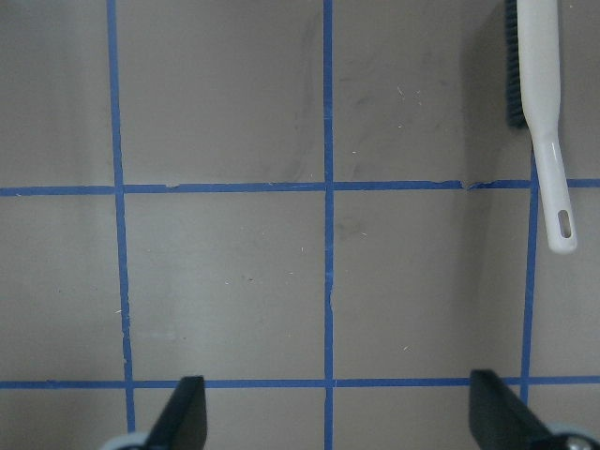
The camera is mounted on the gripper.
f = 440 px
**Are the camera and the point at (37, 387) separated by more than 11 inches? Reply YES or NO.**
YES

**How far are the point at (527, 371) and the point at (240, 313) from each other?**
14.0 inches

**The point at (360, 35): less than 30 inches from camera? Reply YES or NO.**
YES

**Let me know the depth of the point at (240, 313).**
20.6 inches

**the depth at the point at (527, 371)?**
20.8 inches

